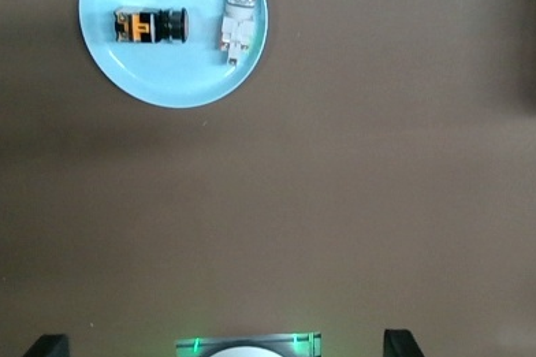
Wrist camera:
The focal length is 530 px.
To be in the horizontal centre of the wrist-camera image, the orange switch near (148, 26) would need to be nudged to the right.
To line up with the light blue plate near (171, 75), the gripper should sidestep left.
